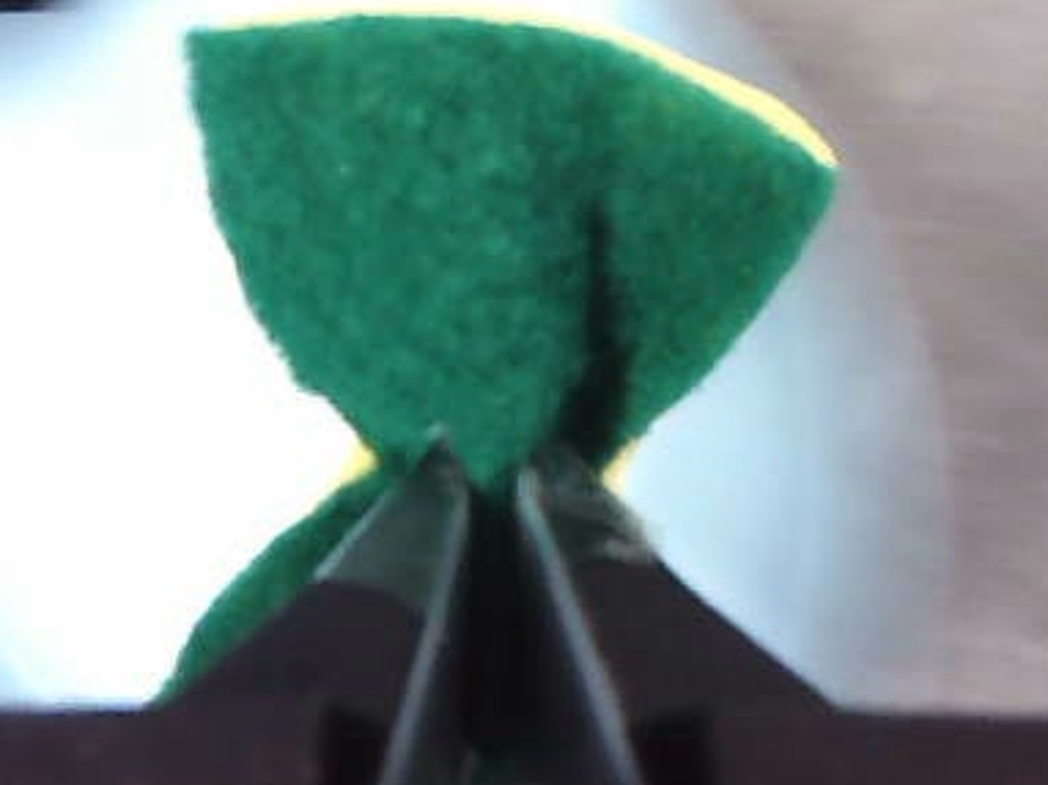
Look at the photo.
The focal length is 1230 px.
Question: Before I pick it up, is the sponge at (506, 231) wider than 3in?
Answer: Nope

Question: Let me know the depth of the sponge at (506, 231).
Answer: 5.0in

